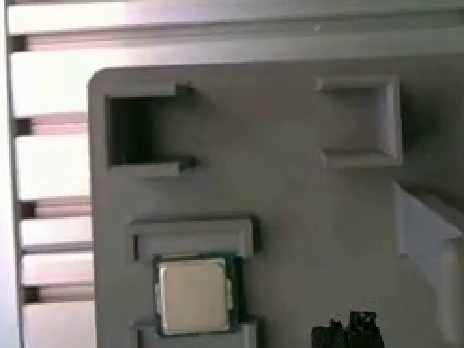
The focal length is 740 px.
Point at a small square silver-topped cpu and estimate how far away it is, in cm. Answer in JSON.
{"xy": [193, 283], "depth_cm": 32.9}
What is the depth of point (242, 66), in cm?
34.7
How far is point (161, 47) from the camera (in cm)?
35.3
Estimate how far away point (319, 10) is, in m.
0.355
